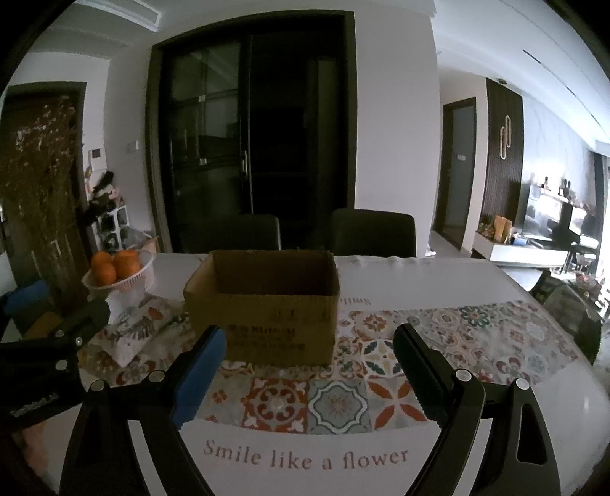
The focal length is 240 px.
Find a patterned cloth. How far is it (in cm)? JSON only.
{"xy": [503, 342], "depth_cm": 37.1}
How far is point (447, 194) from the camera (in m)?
3.062
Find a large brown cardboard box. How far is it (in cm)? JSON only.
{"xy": [274, 302], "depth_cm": 30.9}
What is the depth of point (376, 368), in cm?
36.2
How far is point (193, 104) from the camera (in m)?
1.297
